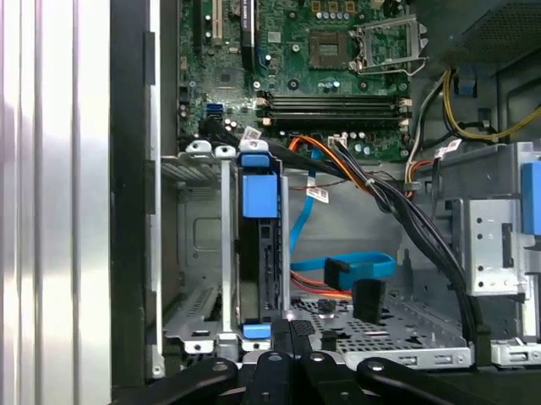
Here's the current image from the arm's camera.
Find how much deeper the spot at pixel (22, 53) is than the spot at pixel (468, 155) in this image. Report lengths in cm. No need to be exact.
Answer: about 11 cm
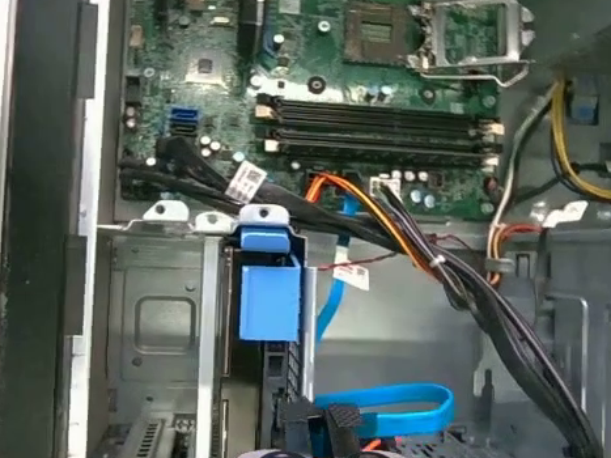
Find how much deeper the spot at pixel (563, 386) is than the spot at pixel (76, 210) in this image. Report lengths in cm. No need to be exact.
Answer: about 8 cm
